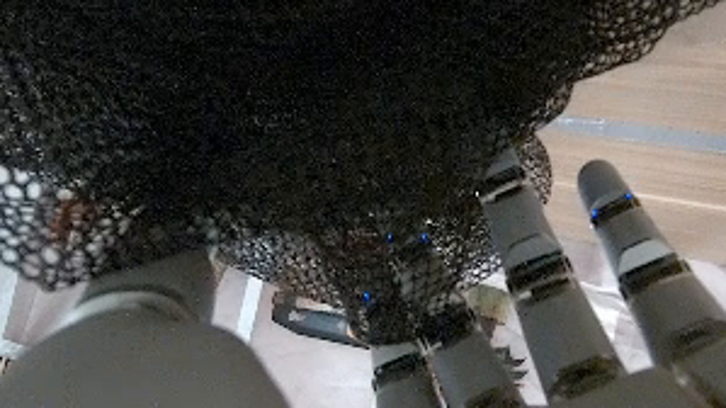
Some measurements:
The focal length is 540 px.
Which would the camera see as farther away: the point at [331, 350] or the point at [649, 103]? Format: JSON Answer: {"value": "point at [331, 350]"}
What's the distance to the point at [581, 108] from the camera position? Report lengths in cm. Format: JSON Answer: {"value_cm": 24.0}
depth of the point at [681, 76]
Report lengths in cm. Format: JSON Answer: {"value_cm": 19.7}
